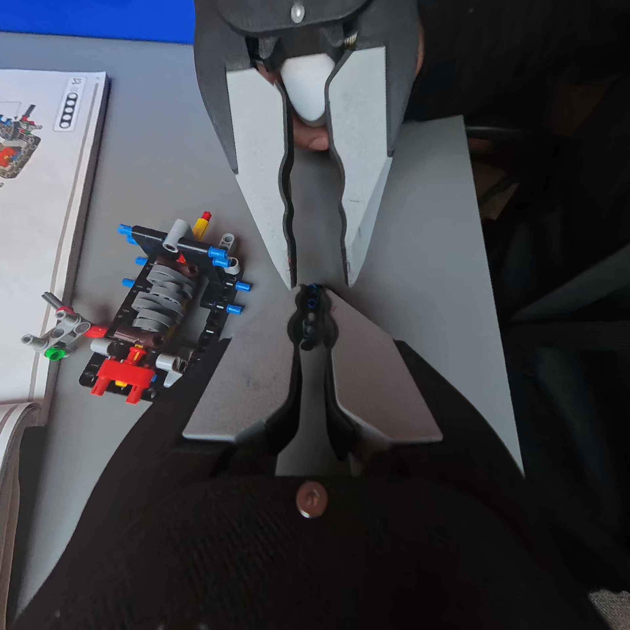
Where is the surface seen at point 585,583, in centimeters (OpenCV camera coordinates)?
(23.4, 23.1, 22.8)

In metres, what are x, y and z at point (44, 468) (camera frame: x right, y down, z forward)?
(-0.131, 0.074, 0.128)

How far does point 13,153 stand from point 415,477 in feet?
0.988

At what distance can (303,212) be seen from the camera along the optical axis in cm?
19.4

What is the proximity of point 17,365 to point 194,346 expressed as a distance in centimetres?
8.7

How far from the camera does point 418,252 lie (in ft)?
0.630

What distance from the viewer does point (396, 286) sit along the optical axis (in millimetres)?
181

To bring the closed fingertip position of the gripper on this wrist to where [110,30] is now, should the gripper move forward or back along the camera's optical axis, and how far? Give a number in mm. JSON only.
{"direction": "forward", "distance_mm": 81}

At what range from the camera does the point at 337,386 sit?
0.077 meters

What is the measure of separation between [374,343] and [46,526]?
0.170 meters

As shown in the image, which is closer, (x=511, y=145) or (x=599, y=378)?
(x=599, y=378)

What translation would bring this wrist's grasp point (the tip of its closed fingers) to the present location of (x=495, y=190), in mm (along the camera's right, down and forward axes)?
(657, -439, 811)

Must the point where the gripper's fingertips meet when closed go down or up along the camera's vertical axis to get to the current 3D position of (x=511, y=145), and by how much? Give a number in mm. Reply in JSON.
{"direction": "up", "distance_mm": 174}

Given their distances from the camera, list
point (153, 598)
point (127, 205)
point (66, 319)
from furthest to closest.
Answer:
point (127, 205) > point (66, 319) > point (153, 598)

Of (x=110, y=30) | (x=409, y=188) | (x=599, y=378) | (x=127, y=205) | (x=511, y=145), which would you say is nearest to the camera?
(x=599, y=378)

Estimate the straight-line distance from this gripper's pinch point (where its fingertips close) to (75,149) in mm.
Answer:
202

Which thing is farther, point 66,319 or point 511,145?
point 511,145

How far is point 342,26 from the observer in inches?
4.41

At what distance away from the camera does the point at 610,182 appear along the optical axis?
0.164 m

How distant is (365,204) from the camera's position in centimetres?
12.6

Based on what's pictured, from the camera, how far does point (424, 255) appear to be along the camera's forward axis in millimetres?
191

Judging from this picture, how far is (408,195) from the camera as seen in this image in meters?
0.210

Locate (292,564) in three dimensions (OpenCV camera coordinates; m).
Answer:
(-0.004, 0.040, 0.042)

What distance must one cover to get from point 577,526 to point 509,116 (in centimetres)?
37.7

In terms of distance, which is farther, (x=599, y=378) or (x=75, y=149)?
(x=75, y=149)

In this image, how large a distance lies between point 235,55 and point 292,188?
90 millimetres

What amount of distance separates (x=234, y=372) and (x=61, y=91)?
28.7 cm
